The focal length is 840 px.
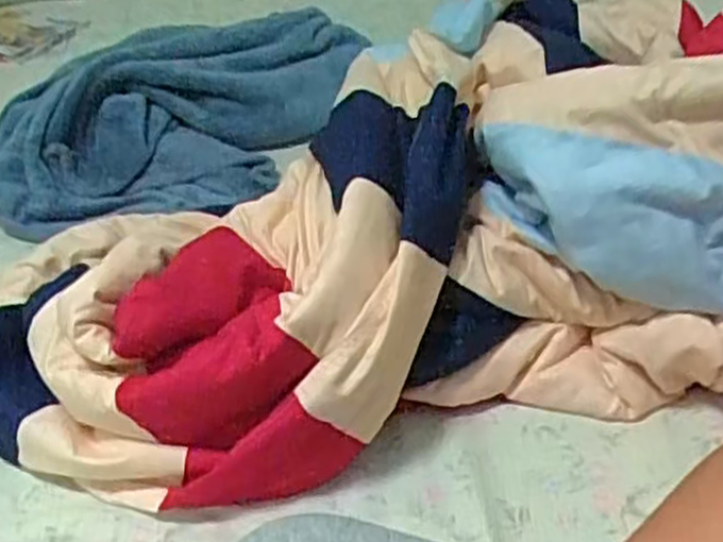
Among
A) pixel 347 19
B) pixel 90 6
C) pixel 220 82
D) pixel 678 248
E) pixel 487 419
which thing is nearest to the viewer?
pixel 678 248

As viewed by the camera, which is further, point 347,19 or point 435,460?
point 347,19

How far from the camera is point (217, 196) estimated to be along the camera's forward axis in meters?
0.99

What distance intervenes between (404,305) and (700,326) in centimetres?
22.0

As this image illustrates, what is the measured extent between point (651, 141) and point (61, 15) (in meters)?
1.39

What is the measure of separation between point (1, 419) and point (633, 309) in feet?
1.68

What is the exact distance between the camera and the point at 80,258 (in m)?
0.83

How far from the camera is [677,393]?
0.69 m

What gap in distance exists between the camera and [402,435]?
0.68 m

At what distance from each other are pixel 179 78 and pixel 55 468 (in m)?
0.55

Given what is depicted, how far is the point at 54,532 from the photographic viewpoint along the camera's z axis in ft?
2.08

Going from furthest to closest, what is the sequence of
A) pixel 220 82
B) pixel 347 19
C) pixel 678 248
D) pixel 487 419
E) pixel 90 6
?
pixel 90 6 > pixel 347 19 > pixel 220 82 > pixel 487 419 > pixel 678 248

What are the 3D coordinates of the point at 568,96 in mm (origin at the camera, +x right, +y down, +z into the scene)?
(151, -128, 614)

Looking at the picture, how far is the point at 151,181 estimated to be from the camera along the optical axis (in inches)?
38.84

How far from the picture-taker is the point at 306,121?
3.464 feet

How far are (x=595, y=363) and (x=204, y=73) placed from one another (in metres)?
0.62

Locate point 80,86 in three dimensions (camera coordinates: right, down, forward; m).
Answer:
(-0.345, -0.226, 1.003)

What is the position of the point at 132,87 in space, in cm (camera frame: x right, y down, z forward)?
(-28.5, -22.8, 102.2)

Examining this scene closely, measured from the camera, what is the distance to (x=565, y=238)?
2.050 ft

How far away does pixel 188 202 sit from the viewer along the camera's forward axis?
3.235ft

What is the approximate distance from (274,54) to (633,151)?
589mm

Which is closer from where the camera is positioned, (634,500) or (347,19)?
(634,500)
